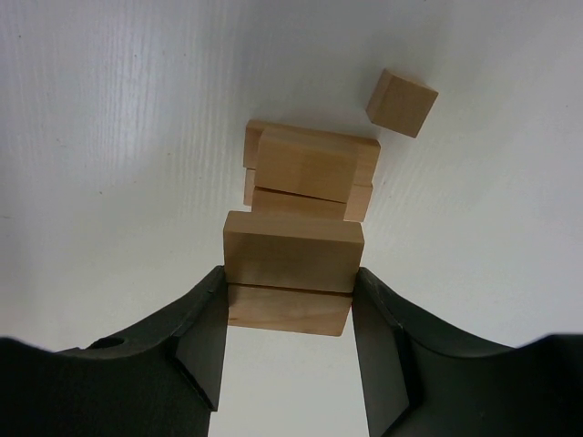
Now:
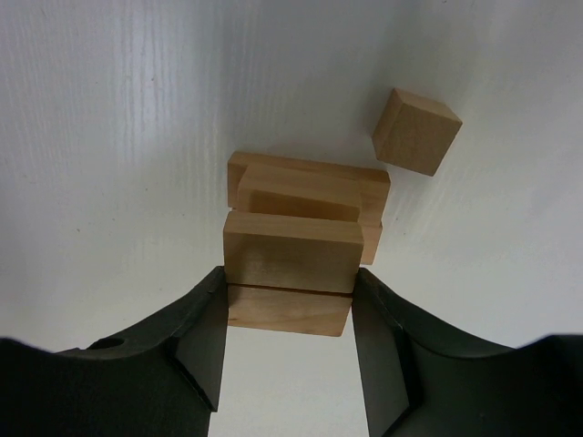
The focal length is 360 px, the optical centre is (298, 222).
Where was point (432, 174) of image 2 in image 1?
[414, 136]
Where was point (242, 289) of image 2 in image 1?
moved
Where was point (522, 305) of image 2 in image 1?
[489, 262]
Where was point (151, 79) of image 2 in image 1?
[184, 55]
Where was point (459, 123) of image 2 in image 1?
[436, 93]
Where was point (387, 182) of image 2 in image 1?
[378, 147]
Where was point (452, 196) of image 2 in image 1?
[430, 162]
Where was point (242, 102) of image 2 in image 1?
[260, 76]
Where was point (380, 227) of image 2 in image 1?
[370, 187]
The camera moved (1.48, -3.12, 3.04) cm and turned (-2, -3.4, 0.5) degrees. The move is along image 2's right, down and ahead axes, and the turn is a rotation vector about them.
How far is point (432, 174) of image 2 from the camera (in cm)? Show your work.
In image 1: (414, 136)
Lens distortion: small
With the camera's turn undone = (414, 136) rotated by (2, 3.4, -0.5) degrees = (438, 119)
Disparity in y = 119 - 174 = -55 px
Pixels from centre = 119 - 222 = -103 px
Depth = (focal length * move down - pixels from centre * move ahead) / disparity = (360 * (-3.12) - (-103) * 3.04) / (-55) = (-1123.2 - (-313.12)) / (-55) = -810.08 / (-55) = 14.7 cm
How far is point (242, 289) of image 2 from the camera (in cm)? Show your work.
In image 1: it moved, so can't triangulate
Depth ~ 14.1 cm
